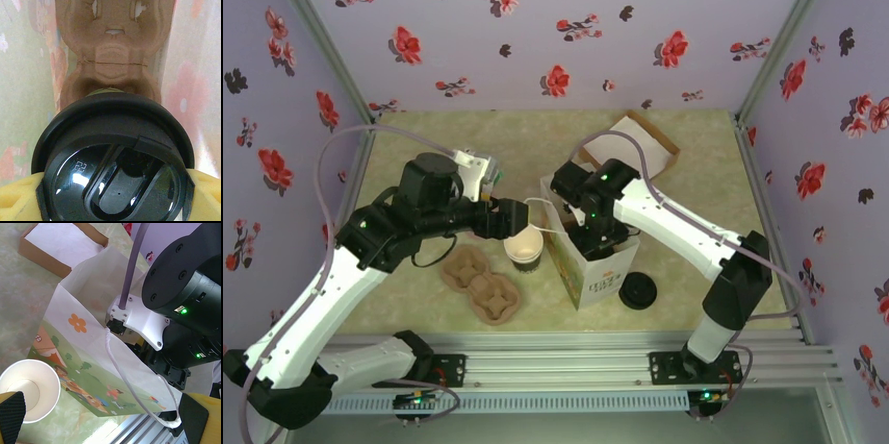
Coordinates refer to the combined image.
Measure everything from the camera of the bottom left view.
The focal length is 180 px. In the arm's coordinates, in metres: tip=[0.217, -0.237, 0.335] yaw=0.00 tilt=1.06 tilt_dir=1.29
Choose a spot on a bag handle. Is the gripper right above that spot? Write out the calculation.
Bag handle: pixel (127, 383)
Spot straight below the gripper: (34, 412)
Offset right in the image ≈ 0.086 m
Offset up in the image ≈ 0.030 m
Image right, in the arm's axes = (cos(yaw), sin(yaw)) = (cos(0.00), sin(0.00)) = (1.000, 0.000)
Image up, in the arm's axes = (-sin(yaw), cos(yaw)) = (0.000, 1.000)
Move = offset right * image right + offset up * image up = 0.086 * (1.000, 0.000) + 0.030 * (0.000, 1.000) = (0.086, 0.030) m
Target = tip + move = (0.217, -0.237) + (0.086, 0.030) = (0.303, -0.207) m
Distance to move = sqrt(0.086^2 + 0.030^2) = 0.091 m
Lined up (within 0.02 m)? 0.091 >= 0.02, so no
